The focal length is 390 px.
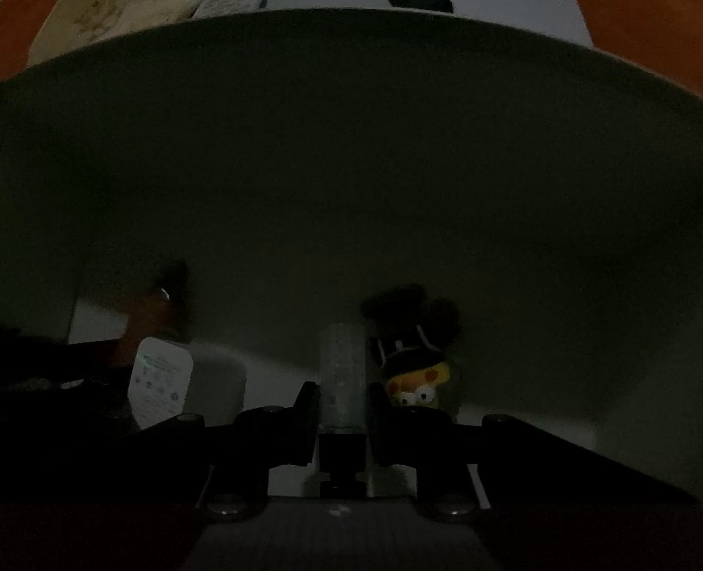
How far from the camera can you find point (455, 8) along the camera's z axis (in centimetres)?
20.5

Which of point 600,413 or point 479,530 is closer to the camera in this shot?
point 479,530

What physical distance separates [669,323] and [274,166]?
0.198 metres

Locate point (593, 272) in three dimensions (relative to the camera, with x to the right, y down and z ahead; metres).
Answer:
(0.127, -0.008, 0.176)

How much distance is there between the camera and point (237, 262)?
20.4cm

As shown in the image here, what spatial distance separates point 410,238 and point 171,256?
0.446 feet

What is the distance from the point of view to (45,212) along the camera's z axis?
0.177 m

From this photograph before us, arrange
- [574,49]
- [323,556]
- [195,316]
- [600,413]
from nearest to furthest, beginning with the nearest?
[323,556]
[574,49]
[600,413]
[195,316]

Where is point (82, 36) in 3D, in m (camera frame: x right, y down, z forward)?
(-0.173, -0.167, 0.169)

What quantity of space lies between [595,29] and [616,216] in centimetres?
22.8

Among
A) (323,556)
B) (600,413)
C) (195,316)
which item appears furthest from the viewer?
(195,316)

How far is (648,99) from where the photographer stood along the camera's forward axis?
0.084m

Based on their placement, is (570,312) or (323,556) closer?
(323,556)

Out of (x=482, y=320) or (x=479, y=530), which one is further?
(x=482, y=320)

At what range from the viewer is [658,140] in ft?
0.312

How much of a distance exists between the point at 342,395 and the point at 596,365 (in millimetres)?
134

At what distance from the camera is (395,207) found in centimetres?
18.9

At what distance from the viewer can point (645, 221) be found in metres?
0.136

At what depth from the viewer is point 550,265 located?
7.10 inches

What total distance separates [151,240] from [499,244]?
0.656ft

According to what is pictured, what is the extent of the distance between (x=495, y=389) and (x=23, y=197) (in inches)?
10.84

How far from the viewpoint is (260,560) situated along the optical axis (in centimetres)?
4.1

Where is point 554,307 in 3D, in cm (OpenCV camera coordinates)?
(10.2, 1.0, 17.6)
